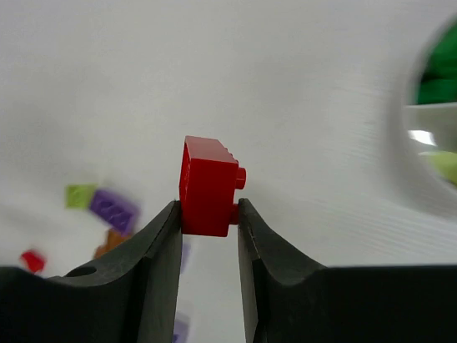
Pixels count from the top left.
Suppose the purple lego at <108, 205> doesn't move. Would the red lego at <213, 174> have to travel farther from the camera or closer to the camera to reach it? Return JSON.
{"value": "farther"}
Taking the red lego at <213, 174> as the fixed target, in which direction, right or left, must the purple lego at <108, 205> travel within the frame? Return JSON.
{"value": "right"}
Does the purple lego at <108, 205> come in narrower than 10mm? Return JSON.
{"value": false}
